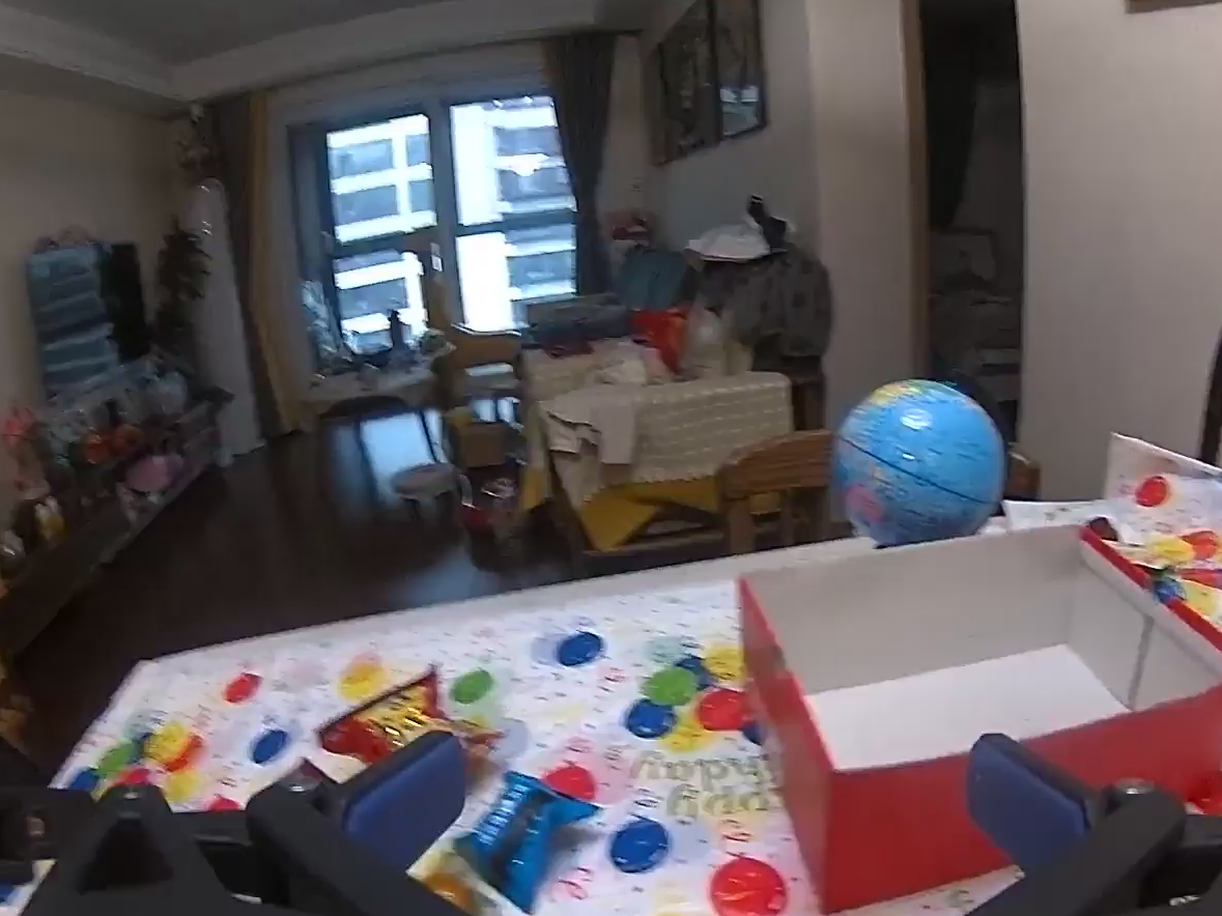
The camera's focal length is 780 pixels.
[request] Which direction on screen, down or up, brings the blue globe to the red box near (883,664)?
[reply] down
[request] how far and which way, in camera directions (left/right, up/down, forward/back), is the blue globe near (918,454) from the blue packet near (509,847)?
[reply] right by 26.3 cm, up by 23.9 cm and forward by 14.2 cm
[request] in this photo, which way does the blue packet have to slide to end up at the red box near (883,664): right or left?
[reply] right
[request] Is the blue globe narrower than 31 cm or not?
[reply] yes
